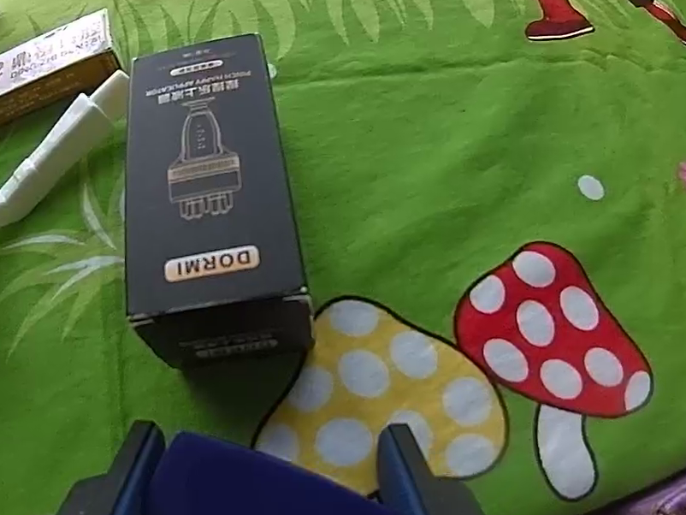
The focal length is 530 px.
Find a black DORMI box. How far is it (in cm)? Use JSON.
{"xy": [214, 259], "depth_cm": 10.9}
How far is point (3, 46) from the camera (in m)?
0.216
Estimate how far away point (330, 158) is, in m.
0.163
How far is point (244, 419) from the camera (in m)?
0.133
